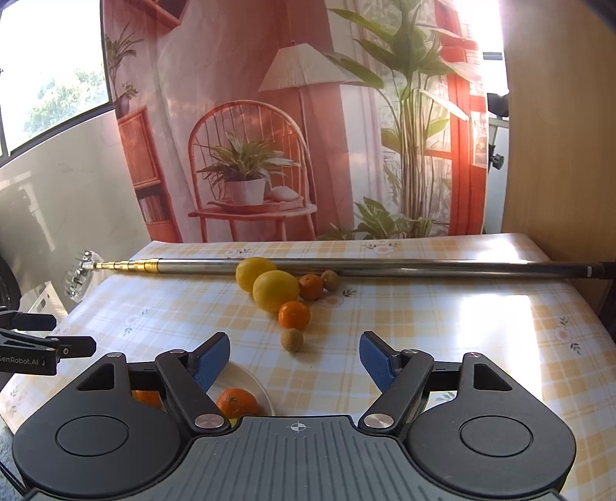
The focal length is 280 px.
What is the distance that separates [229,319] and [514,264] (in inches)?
17.04

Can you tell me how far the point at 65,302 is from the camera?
1.136 meters

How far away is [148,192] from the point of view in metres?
0.992

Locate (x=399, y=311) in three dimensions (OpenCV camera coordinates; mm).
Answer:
(135, 53, 352)

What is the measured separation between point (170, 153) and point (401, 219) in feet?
2.573

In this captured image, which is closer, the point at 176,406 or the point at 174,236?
the point at 176,406

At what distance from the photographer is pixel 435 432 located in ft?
0.159

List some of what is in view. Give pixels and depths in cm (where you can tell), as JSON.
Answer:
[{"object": "lemon", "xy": [275, 290], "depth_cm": 36.6}, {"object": "brown fruit", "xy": [292, 340], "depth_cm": 31.5}, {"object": "wooden panel", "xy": [558, 116]}, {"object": "plate", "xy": [250, 380], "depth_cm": 26.4}]

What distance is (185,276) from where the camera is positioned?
1.681 feet

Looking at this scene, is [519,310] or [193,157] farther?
[193,157]

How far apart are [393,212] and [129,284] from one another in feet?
2.269

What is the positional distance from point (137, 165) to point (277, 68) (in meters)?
0.648

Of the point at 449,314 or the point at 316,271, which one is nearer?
the point at 449,314

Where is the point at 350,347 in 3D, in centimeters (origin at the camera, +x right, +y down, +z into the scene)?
(6.3, 8.9, 31.6)

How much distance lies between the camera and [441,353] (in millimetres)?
279

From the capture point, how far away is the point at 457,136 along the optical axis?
0.593 meters

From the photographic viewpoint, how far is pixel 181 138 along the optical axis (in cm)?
83.5

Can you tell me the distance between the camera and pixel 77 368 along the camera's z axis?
325 millimetres
